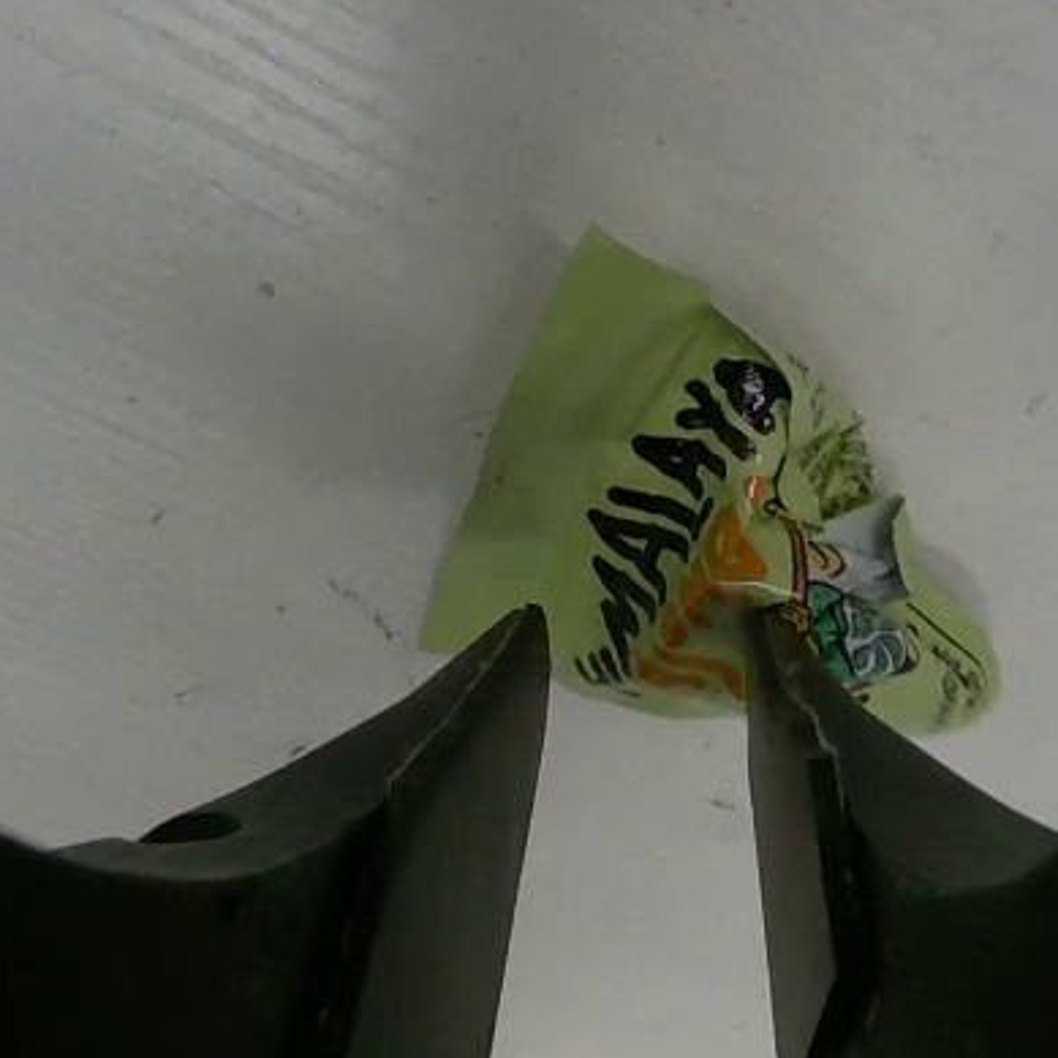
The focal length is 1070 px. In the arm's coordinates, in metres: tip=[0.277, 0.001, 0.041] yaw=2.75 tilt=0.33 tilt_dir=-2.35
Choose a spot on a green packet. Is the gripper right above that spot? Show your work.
Green packet: at (635, 444)
Going straight down, the gripper lands at: (643, 629)
Gap right in the picture ≈ 0.000 m
Gap up in the picture ≈ 0.025 m
Picture right, in the arm's axes = (cos(yaw), sin(yaw)) = (cos(2.75), sin(2.75)) = (-0.924, 0.382)
Picture up, in the arm's axes = (-sin(yaw), cos(yaw)) = (-0.382, -0.924)
Move = gap right × picture right + gap up × picture up = 0.000 × (-0.924, 0.382) + 0.025 × (-0.382, -0.924) = (-0.010, -0.023) m
New position = tip + move = (0.277, 0.001) + (-0.010, -0.023) = (0.267, -0.022) m
Length of the move = √((-0.010)² + (-0.023)²) = 0.025 m
Lined up (within 0.02 m)? 0.025 ≥ 0.02, so no
